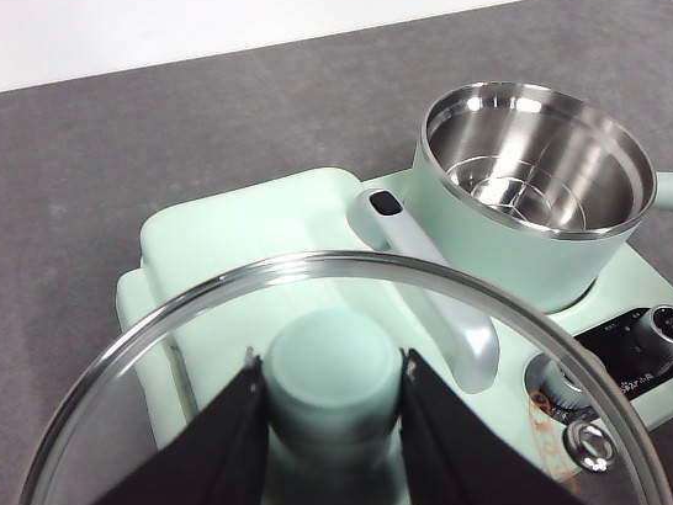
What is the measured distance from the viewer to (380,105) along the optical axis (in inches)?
24.91

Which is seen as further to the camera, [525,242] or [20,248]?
[20,248]

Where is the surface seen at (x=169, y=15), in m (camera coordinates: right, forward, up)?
(-0.186, 0.619, 0.265)

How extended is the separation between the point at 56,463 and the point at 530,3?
0.893 meters

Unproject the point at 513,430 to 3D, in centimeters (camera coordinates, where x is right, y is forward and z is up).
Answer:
(9.4, 30.3, -9.5)

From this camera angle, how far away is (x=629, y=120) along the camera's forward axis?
0.664m

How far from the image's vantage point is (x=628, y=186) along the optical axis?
15.60 inches

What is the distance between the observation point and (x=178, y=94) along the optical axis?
62.0 cm

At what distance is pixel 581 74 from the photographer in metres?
0.718

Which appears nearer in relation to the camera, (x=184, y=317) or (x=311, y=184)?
(x=184, y=317)

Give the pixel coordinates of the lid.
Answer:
[175,349]

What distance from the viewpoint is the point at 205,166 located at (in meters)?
0.542

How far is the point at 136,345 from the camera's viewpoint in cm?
17.1

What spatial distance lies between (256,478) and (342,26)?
2.348 feet

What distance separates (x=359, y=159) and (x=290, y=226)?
0.204 meters

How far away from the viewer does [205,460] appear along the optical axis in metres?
0.081

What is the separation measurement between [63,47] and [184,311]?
0.532 meters

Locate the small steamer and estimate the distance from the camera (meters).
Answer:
[534, 195], 0.442 meters

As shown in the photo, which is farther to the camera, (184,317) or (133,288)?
(133,288)
